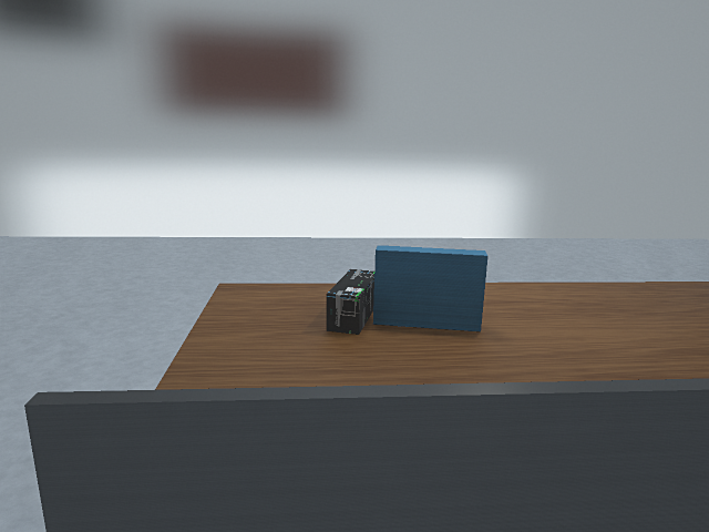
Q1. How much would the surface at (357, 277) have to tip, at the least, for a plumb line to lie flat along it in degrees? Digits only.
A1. 90

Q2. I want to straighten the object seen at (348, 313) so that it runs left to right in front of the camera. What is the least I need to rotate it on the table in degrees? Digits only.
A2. 76

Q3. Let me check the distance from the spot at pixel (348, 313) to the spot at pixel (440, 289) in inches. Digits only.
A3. 6.7

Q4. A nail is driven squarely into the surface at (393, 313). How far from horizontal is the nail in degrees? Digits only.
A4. 0

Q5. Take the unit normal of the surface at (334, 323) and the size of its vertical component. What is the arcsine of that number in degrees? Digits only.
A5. 0

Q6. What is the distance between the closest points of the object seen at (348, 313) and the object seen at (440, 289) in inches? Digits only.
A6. 0.4

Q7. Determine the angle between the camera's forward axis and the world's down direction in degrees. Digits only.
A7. 75

